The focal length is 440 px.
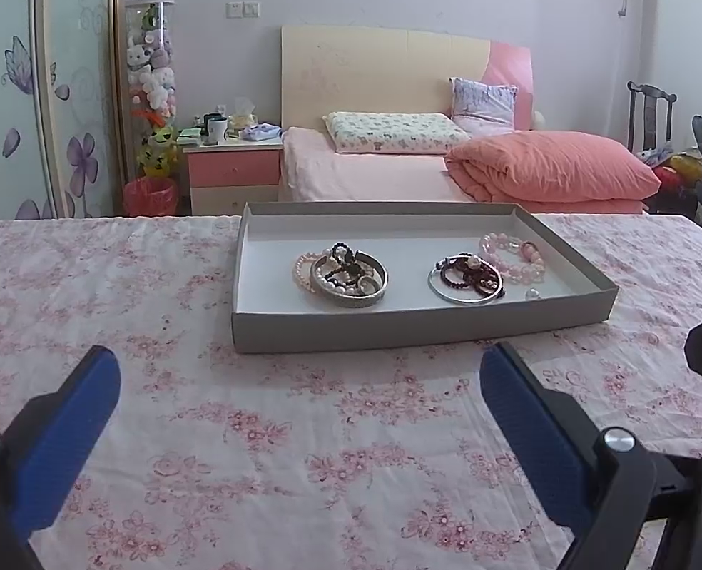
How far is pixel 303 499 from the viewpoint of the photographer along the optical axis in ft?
0.68

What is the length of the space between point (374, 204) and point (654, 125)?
2.71 m

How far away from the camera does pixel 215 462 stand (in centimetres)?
22.0

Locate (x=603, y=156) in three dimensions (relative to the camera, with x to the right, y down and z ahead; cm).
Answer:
(90.1, -41.4, 131.2)

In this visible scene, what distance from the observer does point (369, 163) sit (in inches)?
69.18

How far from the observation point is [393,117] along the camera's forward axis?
2.08 metres

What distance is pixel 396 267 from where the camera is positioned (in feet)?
1.40

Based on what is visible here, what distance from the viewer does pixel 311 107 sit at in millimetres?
2122

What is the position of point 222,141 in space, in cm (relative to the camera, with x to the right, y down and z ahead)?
(-59.7, -66.8, 191.6)

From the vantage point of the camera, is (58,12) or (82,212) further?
(82,212)

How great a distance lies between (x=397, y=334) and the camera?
0.31m

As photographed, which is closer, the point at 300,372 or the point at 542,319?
the point at 300,372

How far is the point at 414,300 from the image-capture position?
377 millimetres

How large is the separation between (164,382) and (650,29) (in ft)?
11.79

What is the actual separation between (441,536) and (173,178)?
2.14 meters

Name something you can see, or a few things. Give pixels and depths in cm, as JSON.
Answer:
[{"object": "grey tray", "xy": [421, 327], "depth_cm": 31.3}, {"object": "floral bedspread", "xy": [232, 477], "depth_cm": 21.4}]

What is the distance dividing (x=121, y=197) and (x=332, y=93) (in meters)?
1.26

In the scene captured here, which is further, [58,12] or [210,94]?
[210,94]
